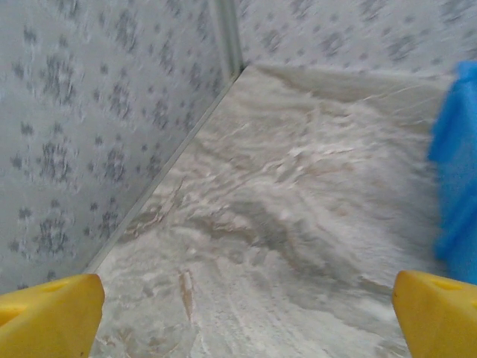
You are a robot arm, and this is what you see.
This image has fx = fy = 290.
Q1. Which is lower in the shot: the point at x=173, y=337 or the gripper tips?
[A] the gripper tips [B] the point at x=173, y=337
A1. [B]

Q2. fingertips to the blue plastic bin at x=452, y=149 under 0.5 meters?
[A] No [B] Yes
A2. [B]

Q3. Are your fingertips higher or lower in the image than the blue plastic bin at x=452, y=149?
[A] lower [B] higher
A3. [A]

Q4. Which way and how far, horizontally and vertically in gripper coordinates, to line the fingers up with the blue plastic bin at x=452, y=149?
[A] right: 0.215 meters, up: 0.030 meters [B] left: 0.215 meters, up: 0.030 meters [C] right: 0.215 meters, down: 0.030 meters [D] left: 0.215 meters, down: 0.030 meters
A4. [C]

